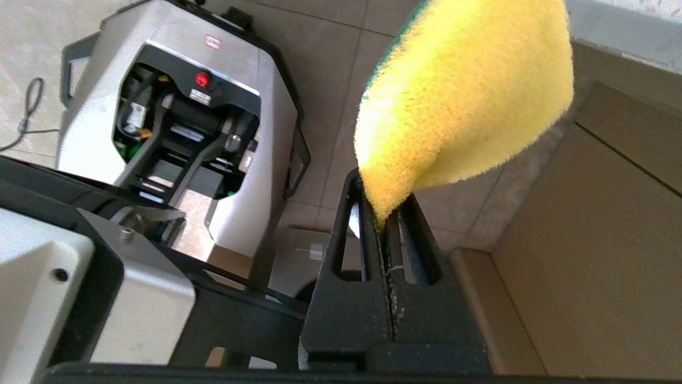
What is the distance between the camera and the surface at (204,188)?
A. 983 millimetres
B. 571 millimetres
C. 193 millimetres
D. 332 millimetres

A. 983 millimetres

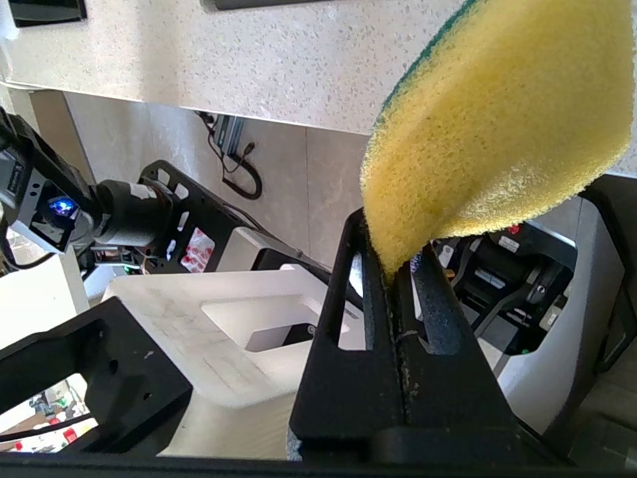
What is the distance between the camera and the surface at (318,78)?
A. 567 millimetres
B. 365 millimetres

B. 365 millimetres

